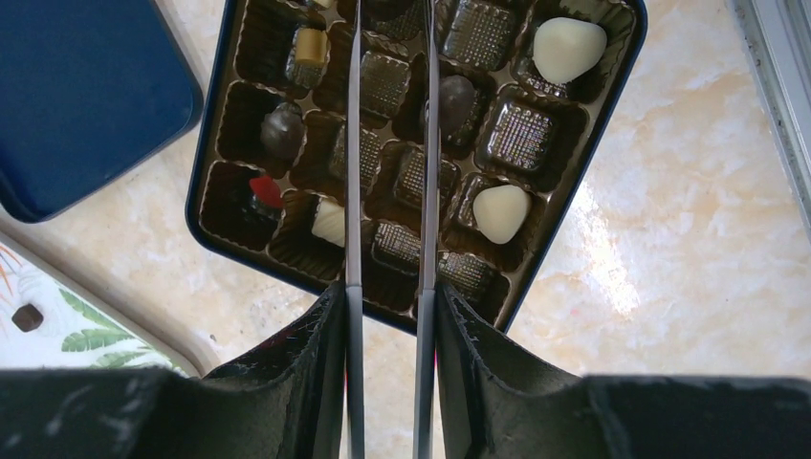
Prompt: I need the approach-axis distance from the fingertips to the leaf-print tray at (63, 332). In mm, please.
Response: Something like 71 millimetres.

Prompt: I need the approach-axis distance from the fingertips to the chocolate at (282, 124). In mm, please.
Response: Something like 120 millimetres.

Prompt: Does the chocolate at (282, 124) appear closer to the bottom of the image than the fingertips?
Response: No.

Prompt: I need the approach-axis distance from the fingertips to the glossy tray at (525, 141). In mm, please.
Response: Something like 108 millimetres.

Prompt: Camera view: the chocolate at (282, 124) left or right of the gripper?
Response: Left, I think.

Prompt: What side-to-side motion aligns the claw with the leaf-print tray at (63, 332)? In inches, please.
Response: About 10.7 inches to the left, I think.

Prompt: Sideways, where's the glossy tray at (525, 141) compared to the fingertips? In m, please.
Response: Roughly 0.072 metres to the right for the glossy tray at (525, 141).

